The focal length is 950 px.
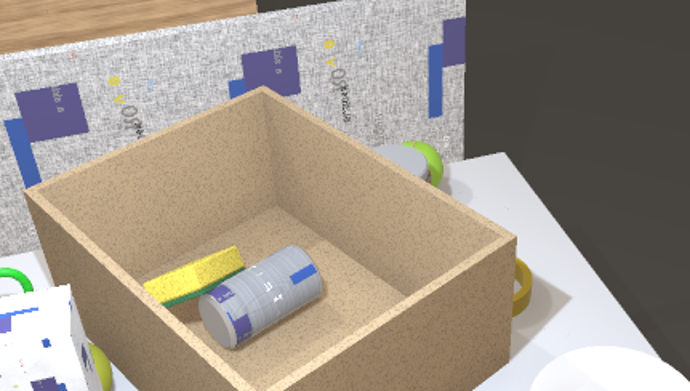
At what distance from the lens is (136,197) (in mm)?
1074

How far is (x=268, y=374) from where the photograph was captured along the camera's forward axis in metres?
0.988

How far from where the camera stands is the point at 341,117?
141.1 centimetres

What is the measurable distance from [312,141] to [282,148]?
0.074 metres

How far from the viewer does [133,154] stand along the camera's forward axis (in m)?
1.047

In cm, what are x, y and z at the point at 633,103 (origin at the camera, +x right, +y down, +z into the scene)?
(80.1, -25.7, 259.7)

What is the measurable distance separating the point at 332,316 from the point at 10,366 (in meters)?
0.387

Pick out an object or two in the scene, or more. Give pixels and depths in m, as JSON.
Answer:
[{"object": "can", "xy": [260, 295], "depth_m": 1.002}, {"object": "sponge", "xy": [196, 278], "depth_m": 0.984}]

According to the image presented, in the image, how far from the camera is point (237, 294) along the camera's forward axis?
0.996 meters

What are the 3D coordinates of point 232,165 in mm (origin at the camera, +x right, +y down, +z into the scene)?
(-133, -35, 1147)

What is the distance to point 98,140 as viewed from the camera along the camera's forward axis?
4.352 ft

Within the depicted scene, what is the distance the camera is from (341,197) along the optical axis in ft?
3.567

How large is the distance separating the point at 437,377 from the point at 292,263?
8.70 inches

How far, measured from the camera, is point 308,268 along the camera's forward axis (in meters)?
1.033
